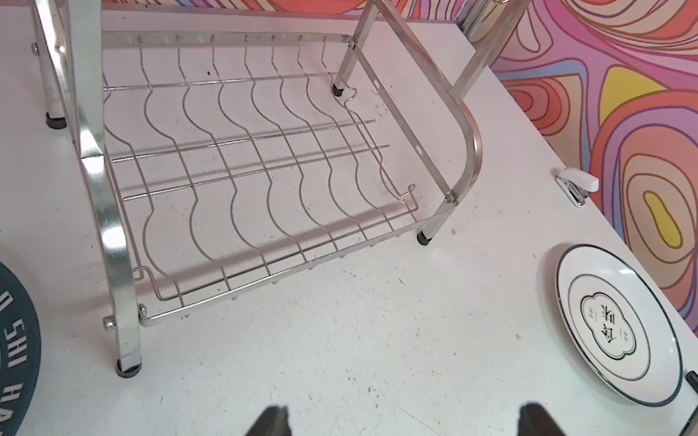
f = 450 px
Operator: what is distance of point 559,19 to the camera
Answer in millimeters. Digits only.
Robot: 741
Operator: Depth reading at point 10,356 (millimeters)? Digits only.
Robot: 328
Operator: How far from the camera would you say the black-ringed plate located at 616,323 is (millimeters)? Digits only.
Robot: 561
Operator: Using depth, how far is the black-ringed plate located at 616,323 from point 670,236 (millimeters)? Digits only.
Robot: 222
